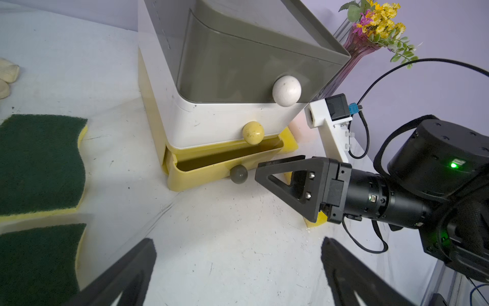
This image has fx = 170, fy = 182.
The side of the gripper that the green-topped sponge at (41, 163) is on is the left.
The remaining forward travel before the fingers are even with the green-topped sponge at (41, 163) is 3.8 inches.
